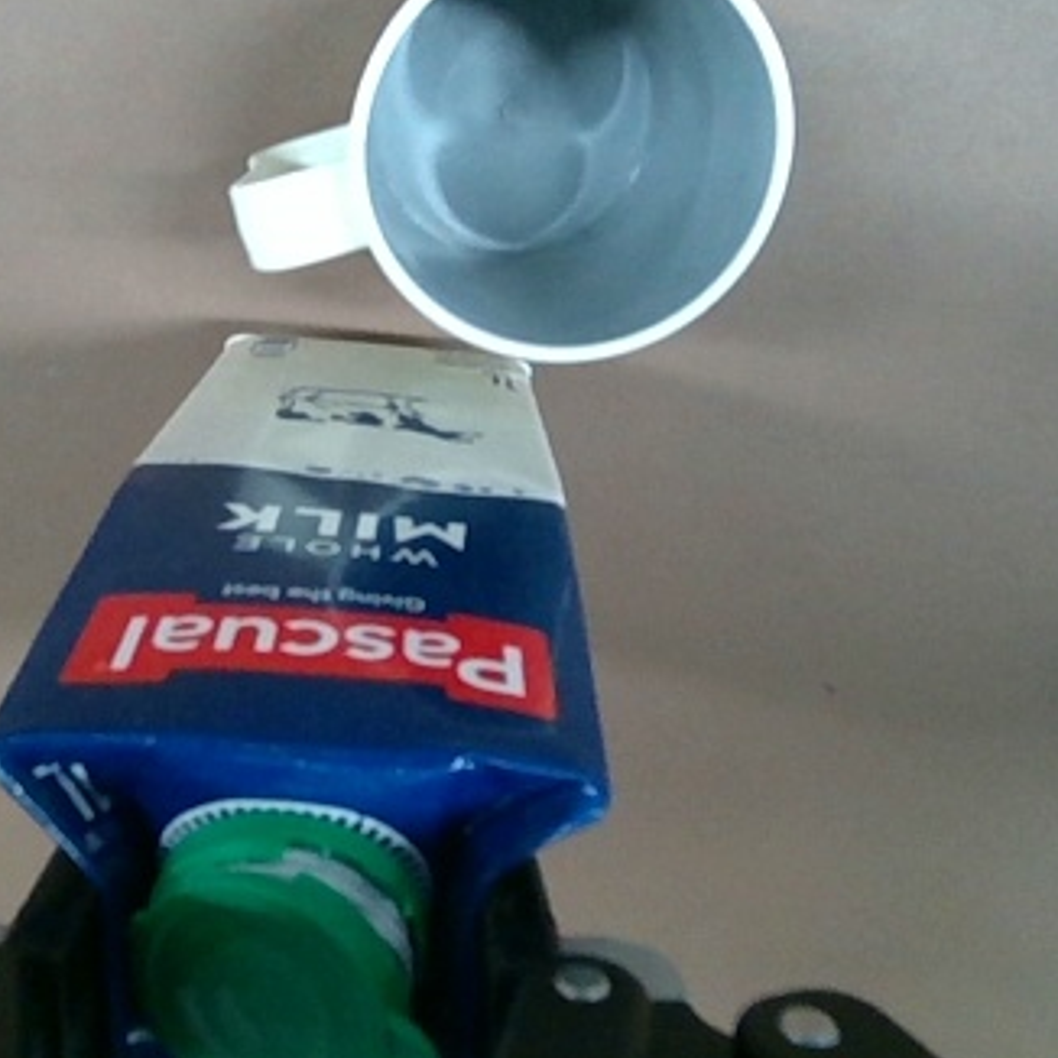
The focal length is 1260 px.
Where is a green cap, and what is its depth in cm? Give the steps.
Pixel: (280, 920)
Endpoints: (137, 983), (410, 983)
Size in pixels = 410 − 137 = 273 px
Real size ≈ 2.9 cm
Distance from the camera = focal length × real size / size in pixels = 1260 × 2.9 / 273 = 13.4 cm
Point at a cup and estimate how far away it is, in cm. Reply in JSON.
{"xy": [559, 154], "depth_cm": 31.8}
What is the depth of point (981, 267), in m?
0.332
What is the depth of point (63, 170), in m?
0.322
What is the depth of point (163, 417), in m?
0.343
